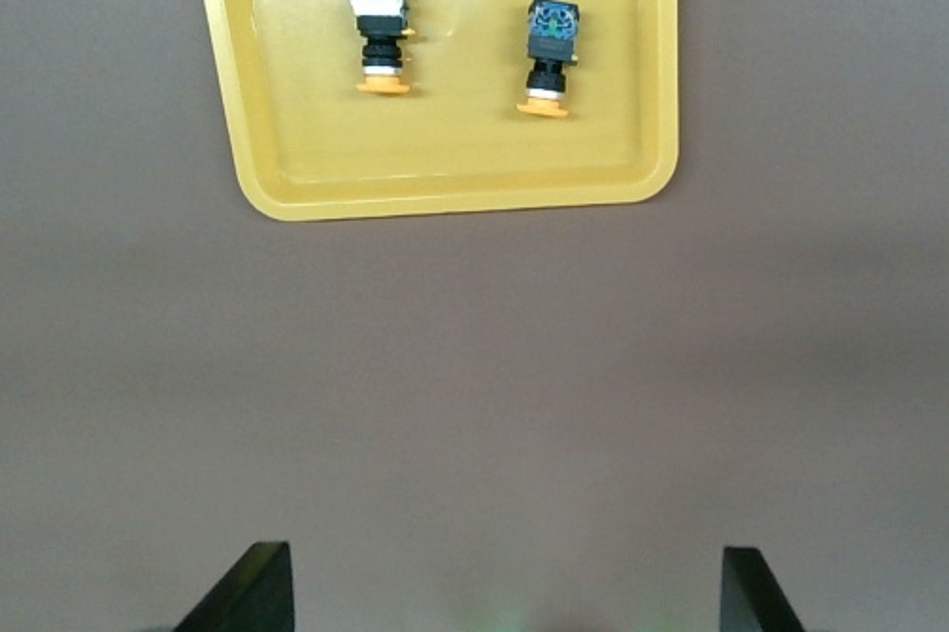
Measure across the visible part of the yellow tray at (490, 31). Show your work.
True span ~ 33.6 cm
Edge pixels: (212, 31), (676, 31)
Span in the image = 676 - 212 = 464 px
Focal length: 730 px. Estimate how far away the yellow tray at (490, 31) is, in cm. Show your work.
Distance from the camera = focal length * true span / span in the image = 730 * 33.6 / 464 = 52.9 cm
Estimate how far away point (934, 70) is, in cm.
55.6
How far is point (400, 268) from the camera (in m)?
0.60
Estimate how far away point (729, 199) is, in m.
0.58
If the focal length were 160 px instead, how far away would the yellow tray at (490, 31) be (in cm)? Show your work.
Distance from the camera = focal length * true span / span in the image = 160 * 33.6 / 464 = 11.6 cm
